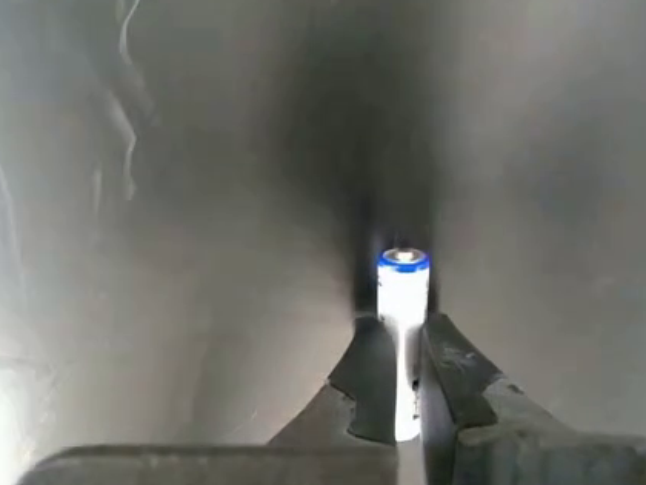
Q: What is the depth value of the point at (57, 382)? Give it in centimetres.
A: Estimated at 13 centimetres.
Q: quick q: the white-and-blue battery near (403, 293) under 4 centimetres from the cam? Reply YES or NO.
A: NO.
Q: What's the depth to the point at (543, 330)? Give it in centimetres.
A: 12 centimetres or so.
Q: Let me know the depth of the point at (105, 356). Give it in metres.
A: 0.12 metres from the camera.
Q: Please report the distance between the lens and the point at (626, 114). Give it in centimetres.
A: The depth is 10 centimetres.
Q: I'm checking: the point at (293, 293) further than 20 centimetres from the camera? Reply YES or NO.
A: NO.
